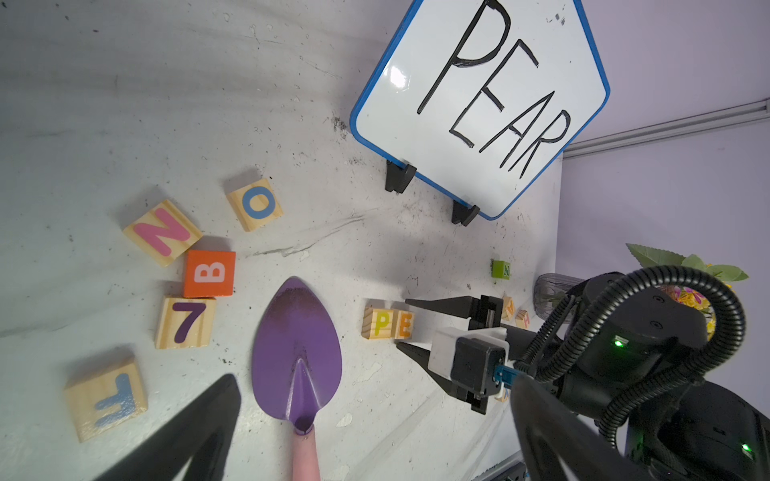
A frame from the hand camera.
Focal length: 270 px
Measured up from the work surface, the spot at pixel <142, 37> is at 0cm.
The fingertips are 16cm off the work surface.
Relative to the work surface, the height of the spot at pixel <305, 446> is 3cm.
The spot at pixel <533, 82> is 12cm above the work surface.
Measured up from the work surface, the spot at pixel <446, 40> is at 9cm.
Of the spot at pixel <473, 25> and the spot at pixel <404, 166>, the spot at pixel <473, 25> is higher.
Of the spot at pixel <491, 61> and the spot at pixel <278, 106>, the spot at pixel <491, 61> is higher.
